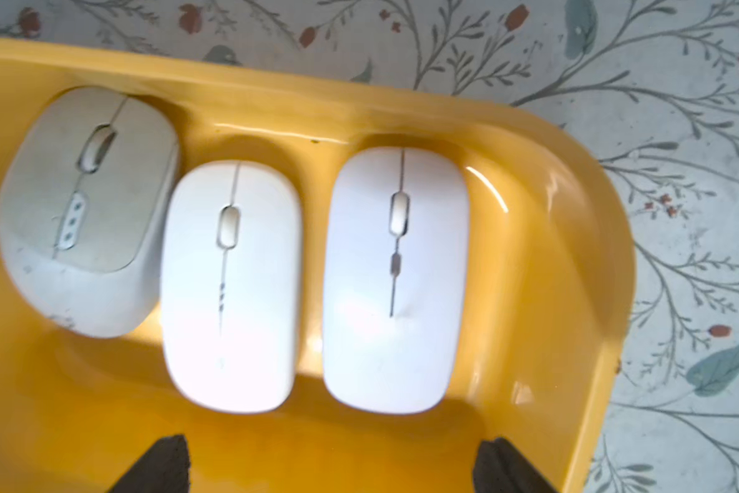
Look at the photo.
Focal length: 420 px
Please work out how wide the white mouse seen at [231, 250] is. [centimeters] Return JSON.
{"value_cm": 5.6}
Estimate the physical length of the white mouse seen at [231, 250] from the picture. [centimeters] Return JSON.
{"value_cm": 10.3}
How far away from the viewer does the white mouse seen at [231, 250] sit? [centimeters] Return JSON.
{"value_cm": 17.1}
